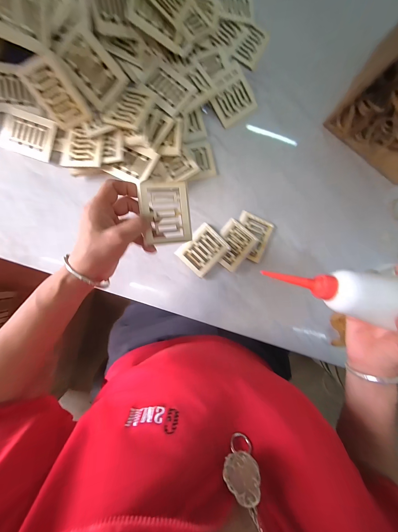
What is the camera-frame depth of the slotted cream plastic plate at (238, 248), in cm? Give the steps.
Opposite edges: (248, 230), (219, 264)
Physical size parallel to the image plane ≈ 8.3 cm
Size in pixels = √((248 - 219)² + (264 - 230)²) = 45 px
Focal length ≈ 210 px
Depth = focal length · physical size / size in pixels = 210 · 8.3 / 45 = 38.7 cm
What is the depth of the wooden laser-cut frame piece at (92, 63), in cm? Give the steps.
Opposite edges: (66, 36), (116, 97)
Physical size parallel to the image plane ≈ 12.0 cm
Size in pixels = √((116 - 66)² + (97 - 36)²) = 79 px
Depth = focal length · physical size / size in pixels = 210 · 12.0 / 79 = 31.9 cm
